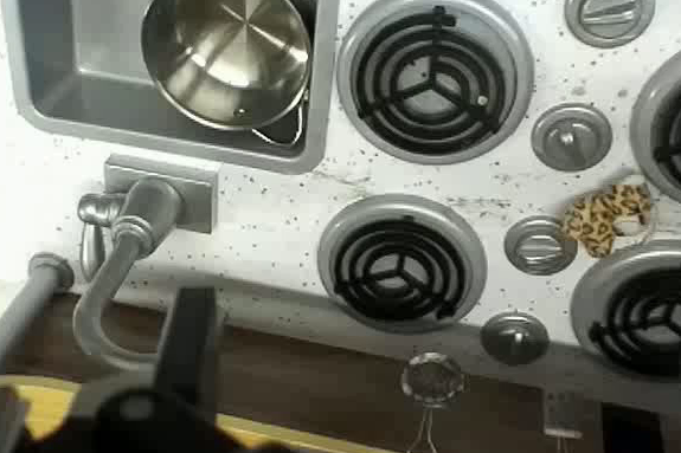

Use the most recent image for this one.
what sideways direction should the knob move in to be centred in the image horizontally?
Left.
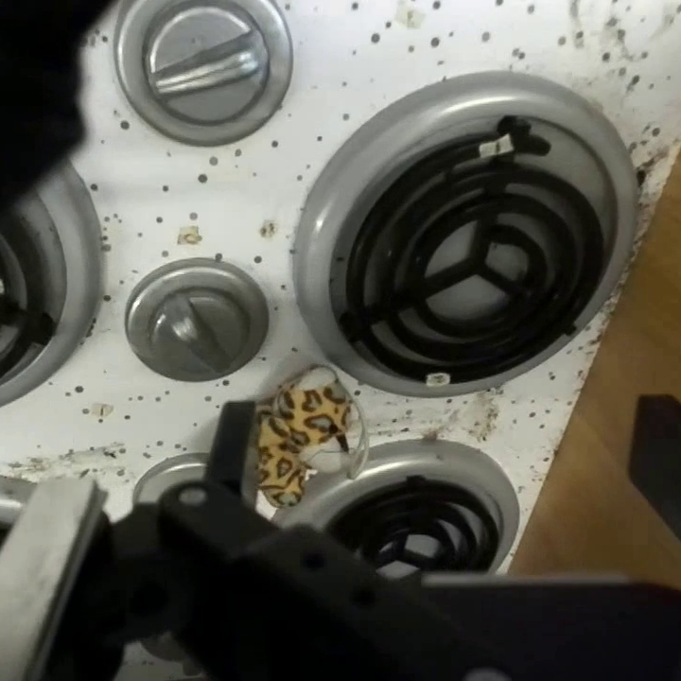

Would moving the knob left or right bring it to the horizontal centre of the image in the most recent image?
Right.
